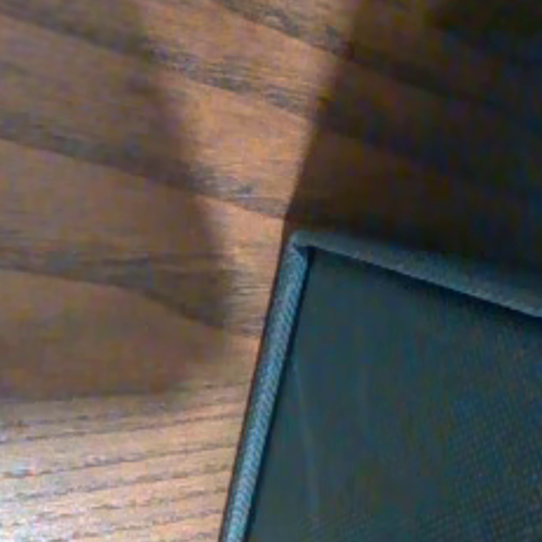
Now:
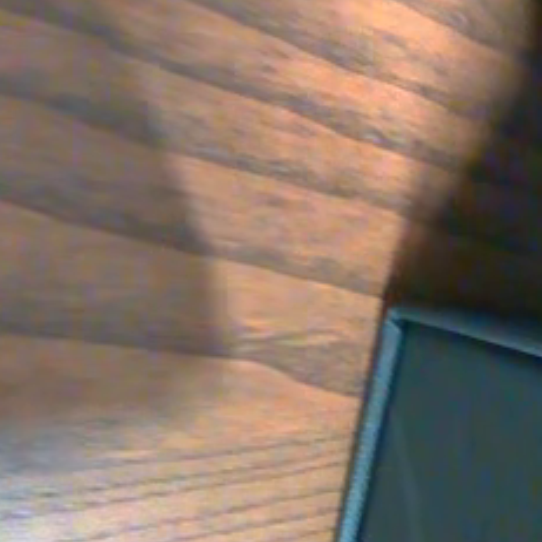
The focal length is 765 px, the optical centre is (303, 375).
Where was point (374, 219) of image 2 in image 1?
[272, 121]
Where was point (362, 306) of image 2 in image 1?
[259, 227]
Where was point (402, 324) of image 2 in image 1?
[307, 252]
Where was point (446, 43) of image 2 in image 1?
out of view
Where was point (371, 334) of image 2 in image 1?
[271, 262]
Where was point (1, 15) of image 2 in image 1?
out of view
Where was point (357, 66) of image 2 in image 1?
out of view
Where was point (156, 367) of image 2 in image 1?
out of view
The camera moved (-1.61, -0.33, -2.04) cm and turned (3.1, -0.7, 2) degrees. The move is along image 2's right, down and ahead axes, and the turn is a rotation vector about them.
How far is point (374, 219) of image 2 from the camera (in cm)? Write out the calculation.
Same point in image 1: (272, 121)
Lens distortion: small
With the camera's turn undone = (272, 121) rotated by (-3.1, 0.7, -2) degrees = (274, 167)
Disparity in x = 274 - 374 = -100 px
Pixels from centre = 274 - 303 = -29 px
Depth = (focal length * move right - pixels from centre * move ahead) / disparity = (765 * (-1.61) - (-29) * (-2.04)) / (-100) = (-1231.65 - 59.16) / (-100) = -1290.81 / (-100) = 12.9 cm
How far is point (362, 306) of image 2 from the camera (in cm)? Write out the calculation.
Same point in image 1: (259, 227)
Lens distortion: small
With the camera's turn undone = (259, 227) rotated by (-3.1, 0.7, -2) degrees = (264, 271)
Disparity in x = 264 - 362 = -98 px
Pixels from centre = 264 - 303 = -39 px
Depth = (focal length * move right - pixels from centre * move ahead) / disparity = (765 * (-1.61) - (-39) * (-2.04)) / (-98) = (-1231.65 - 79.56) / (-98) = -1311.21 / (-98) = 13.4 cm
